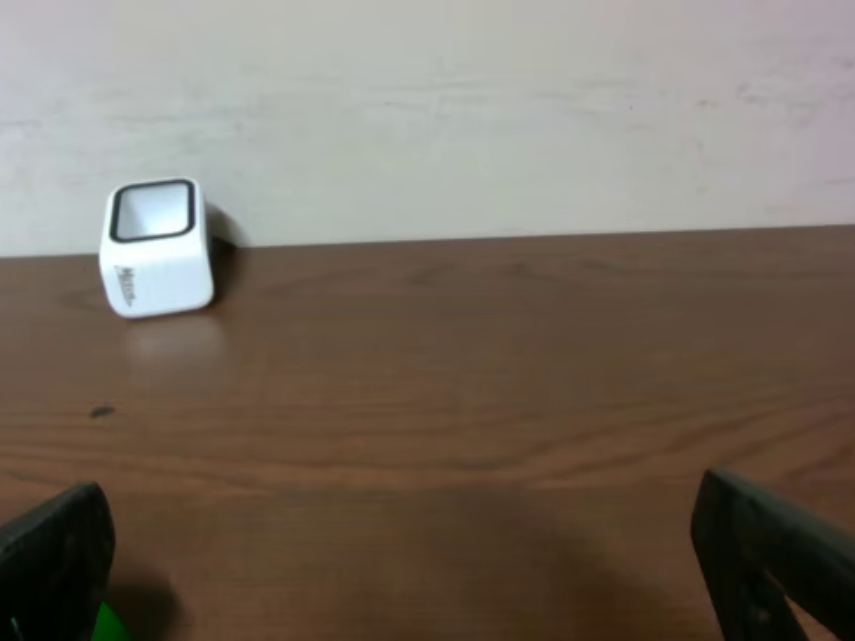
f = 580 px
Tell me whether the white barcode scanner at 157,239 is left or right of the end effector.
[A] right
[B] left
B
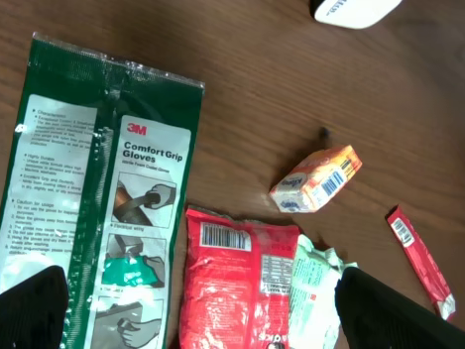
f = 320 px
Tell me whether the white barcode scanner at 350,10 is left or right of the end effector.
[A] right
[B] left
A
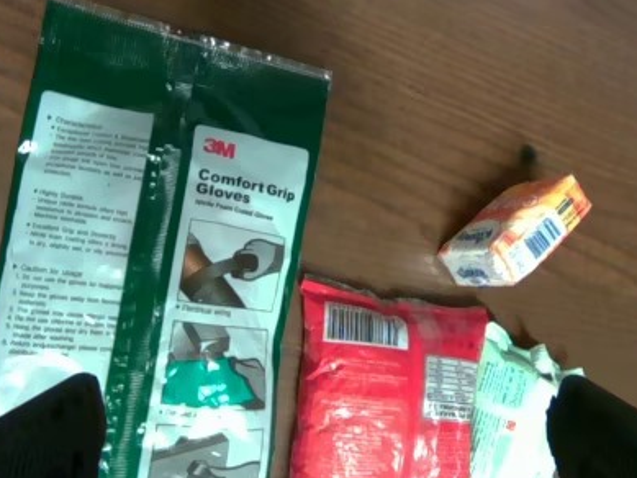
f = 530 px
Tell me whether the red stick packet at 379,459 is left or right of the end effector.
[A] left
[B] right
B
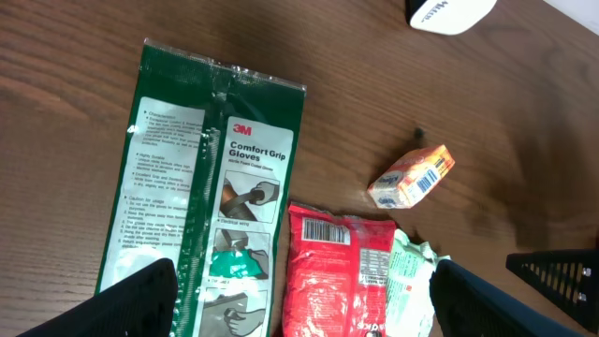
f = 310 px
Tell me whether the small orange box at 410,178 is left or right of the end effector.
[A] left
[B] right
B
